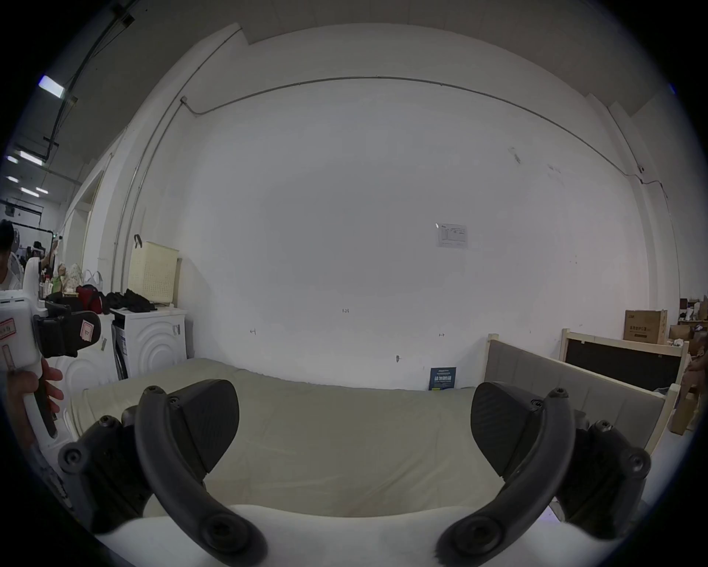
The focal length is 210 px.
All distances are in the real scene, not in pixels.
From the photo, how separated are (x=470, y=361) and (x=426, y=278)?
631mm

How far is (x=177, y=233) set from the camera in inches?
57.87

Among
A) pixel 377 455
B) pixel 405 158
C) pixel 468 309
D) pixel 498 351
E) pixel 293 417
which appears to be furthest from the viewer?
pixel 405 158

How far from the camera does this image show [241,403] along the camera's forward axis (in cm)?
79.4

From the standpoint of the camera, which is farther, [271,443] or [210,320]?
[210,320]

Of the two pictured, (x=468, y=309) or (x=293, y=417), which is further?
(x=468, y=309)

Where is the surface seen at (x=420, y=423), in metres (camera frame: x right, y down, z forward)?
(0.291, 0.607, 0.753)

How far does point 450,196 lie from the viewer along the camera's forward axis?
1.277m

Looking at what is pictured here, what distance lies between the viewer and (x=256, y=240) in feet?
4.489

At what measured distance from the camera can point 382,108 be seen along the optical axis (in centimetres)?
138.8

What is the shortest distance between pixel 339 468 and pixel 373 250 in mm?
1137

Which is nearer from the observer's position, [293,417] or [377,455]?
[377,455]

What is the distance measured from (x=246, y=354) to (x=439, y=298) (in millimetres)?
1368

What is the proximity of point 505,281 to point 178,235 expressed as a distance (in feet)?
8.936

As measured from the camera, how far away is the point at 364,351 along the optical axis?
1248 mm

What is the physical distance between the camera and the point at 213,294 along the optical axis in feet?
4.506

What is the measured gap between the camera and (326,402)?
0.954 meters

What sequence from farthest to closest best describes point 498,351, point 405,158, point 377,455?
point 405,158 → point 498,351 → point 377,455

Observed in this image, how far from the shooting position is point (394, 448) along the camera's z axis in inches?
23.26

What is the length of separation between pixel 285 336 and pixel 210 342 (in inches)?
27.34

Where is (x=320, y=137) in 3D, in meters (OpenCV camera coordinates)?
(-0.272, -1.168, 1.400)

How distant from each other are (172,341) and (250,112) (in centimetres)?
225.4

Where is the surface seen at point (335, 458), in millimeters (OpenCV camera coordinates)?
(-63, 576, 532)
